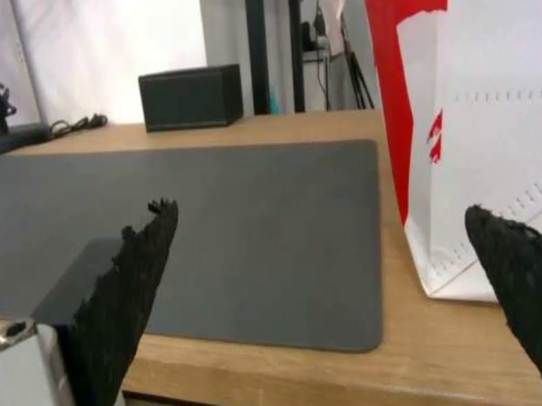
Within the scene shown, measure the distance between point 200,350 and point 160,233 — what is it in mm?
115

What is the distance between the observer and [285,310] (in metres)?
0.23

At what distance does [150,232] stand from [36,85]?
1.15m

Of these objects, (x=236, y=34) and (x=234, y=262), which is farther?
(x=236, y=34)

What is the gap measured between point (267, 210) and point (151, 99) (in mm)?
526

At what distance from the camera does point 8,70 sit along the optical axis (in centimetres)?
99.4

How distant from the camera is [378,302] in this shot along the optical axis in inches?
8.70

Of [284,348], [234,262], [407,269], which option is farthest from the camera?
[234,262]

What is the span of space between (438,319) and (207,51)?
79.0 cm

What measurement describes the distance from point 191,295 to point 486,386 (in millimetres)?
192

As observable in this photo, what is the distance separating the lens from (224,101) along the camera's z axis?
750 millimetres

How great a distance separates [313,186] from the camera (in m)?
0.41

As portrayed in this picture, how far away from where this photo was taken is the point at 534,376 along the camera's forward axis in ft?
0.54

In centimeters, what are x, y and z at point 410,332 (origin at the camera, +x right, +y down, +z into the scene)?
(8.4, 5.8, 19.8)

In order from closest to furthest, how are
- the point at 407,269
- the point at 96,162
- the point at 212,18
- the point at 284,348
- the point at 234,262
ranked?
the point at 284,348 → the point at 407,269 → the point at 234,262 → the point at 96,162 → the point at 212,18

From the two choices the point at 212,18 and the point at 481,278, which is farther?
the point at 212,18

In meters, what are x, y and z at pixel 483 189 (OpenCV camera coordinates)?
(0.120, -0.006, 0.186)

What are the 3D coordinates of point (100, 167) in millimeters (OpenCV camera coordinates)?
(-284, -44, 591)

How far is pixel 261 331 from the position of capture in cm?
21.6

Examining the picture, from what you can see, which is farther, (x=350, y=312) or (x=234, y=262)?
(x=234, y=262)

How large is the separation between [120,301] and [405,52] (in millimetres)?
193

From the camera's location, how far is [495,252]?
0.317 ft

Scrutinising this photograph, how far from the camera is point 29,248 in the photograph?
14.53 inches
